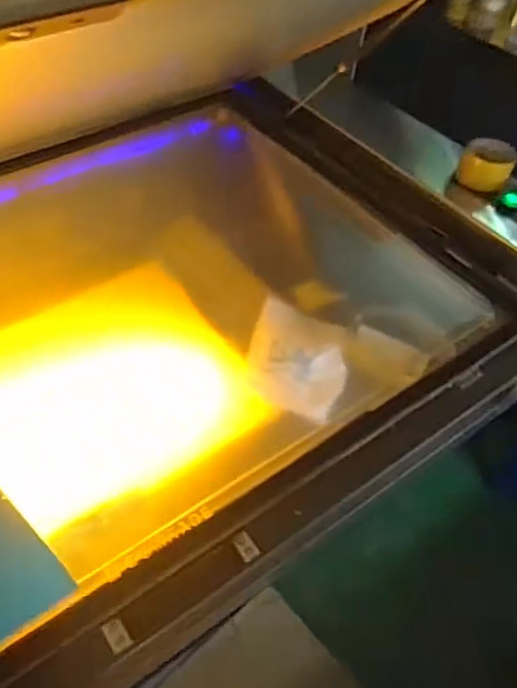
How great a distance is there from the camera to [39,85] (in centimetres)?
113.0

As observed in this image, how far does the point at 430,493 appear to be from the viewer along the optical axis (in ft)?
6.08

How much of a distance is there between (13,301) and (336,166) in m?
0.73

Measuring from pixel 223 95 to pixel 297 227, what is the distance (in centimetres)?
32.8

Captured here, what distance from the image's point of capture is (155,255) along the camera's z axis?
1.26 meters

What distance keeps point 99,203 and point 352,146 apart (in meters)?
0.54

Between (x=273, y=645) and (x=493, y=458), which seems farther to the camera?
(x=493, y=458)

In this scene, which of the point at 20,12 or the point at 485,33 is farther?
the point at 485,33

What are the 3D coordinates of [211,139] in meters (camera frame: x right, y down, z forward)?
(-0.107, -0.454, 1.260)

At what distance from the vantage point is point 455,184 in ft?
3.56

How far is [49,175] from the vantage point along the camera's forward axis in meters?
1.20

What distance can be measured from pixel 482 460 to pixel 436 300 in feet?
2.82

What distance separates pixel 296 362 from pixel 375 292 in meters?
0.27

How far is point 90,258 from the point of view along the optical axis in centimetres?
124.2

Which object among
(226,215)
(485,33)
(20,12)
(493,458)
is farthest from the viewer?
(493,458)

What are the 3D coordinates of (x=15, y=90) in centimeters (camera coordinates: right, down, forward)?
(-49.6, -52.0, 111.1)

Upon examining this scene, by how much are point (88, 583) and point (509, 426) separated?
1438 mm

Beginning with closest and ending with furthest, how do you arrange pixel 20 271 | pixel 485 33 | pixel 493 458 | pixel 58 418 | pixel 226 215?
pixel 58 418 → pixel 20 271 → pixel 226 215 → pixel 485 33 → pixel 493 458

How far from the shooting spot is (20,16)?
300mm

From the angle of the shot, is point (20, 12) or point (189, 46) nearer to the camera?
point (20, 12)

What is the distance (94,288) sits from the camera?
4.073 ft

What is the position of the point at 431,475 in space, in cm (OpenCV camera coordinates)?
(53.0, 40.7, 187.4)

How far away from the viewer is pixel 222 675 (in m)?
1.32
